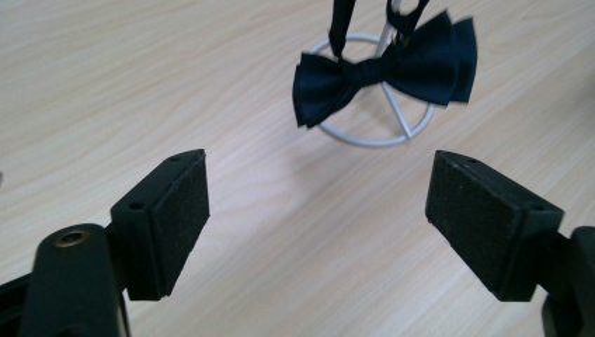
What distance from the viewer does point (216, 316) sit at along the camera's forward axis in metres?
0.213

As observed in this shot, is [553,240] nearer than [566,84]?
Yes

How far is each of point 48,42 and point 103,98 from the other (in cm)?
9.8

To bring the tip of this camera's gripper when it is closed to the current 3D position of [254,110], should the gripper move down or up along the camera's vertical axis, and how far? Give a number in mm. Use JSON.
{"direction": "up", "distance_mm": 57}

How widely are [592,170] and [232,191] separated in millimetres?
332

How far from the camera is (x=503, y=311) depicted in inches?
8.90

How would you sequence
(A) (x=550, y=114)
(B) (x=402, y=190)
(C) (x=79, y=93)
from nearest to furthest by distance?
(B) (x=402, y=190)
(C) (x=79, y=93)
(A) (x=550, y=114)

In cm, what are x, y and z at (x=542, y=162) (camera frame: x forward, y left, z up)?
(28.4, -23.0, 0.6)

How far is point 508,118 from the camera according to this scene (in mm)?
303

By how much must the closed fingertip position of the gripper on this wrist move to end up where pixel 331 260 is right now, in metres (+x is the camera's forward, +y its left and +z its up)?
(0.123, -0.016, -0.068)

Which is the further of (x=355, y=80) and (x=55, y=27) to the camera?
(x=55, y=27)

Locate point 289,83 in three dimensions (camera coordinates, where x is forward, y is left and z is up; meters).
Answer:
(0.304, 0.008, 0.085)

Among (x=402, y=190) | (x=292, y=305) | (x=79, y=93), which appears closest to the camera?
(x=292, y=305)

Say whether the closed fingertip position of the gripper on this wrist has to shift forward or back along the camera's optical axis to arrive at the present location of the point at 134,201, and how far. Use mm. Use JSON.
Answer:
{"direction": "back", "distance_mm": 40}

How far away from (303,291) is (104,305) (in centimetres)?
18.9

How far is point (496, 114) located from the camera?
304mm

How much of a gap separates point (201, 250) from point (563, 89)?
39.8 cm

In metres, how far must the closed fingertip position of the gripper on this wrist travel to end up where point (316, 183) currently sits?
0.149

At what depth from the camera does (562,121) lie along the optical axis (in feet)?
1.002

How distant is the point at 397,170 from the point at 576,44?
0.292m

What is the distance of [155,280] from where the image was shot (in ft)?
0.237

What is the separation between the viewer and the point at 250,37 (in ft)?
1.072

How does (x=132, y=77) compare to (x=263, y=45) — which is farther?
(x=263, y=45)

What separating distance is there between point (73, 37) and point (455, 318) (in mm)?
435

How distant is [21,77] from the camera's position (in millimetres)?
287

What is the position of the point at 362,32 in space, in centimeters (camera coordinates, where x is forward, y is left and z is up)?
(33.9, -7.3, 15.2)

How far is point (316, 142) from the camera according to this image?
0.277 meters
